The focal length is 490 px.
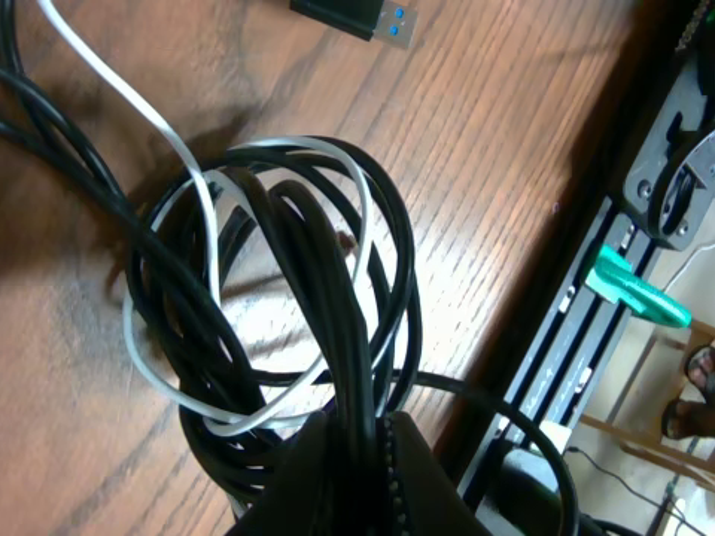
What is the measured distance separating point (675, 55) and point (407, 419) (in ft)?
0.796

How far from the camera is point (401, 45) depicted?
19.6cm

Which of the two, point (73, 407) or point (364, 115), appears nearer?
point (73, 407)

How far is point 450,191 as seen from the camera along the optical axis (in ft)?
0.721

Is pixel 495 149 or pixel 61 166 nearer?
pixel 61 166

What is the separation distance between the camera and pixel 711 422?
51.98 inches

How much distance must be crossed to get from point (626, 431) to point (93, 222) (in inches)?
65.03

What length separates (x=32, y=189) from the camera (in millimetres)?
150

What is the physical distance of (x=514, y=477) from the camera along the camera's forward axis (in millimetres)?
237

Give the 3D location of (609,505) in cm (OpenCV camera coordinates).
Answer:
(95.4, 89.9, 180.6)

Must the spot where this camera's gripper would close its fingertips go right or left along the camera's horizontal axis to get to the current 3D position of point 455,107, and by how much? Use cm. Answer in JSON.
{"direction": "right", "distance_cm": 4.3}

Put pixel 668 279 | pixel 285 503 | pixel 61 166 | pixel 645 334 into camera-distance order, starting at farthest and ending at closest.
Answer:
1. pixel 668 279
2. pixel 645 334
3. pixel 61 166
4. pixel 285 503

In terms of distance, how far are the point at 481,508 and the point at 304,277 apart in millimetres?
198

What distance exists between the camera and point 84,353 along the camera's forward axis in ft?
0.544

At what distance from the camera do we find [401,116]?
0.662 ft

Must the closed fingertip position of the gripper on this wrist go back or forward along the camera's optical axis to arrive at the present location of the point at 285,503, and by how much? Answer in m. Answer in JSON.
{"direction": "back", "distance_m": 0.034}

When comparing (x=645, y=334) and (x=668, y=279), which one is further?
(x=668, y=279)

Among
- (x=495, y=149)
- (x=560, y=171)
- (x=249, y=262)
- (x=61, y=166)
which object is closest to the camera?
(x=61, y=166)

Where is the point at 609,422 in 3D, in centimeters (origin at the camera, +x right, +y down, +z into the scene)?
(76.2, 46.6, 144.7)

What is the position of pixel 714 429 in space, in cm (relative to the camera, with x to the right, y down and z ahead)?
(98.5, 44.7, 131.6)

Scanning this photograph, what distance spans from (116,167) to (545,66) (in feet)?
0.639

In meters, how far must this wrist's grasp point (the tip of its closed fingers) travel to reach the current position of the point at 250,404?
0.066

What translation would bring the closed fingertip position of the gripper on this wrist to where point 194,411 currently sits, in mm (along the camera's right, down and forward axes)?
(-53, 14, 64)

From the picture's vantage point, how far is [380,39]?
19.1 cm

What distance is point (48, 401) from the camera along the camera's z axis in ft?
0.537

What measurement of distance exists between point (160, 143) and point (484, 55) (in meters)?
0.143

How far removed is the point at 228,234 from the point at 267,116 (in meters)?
0.046
